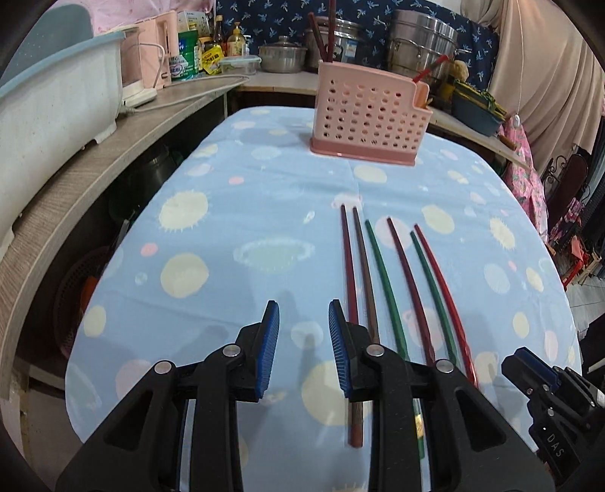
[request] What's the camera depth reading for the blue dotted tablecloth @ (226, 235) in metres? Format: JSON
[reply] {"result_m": 0.224}
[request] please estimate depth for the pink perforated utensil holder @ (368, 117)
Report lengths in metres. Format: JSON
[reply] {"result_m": 0.296}
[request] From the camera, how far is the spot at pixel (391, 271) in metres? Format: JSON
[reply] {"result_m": 0.212}
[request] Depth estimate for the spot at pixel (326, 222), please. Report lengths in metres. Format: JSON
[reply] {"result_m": 0.247}
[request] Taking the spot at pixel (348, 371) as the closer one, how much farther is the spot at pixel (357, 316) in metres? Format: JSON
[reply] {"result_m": 0.109}
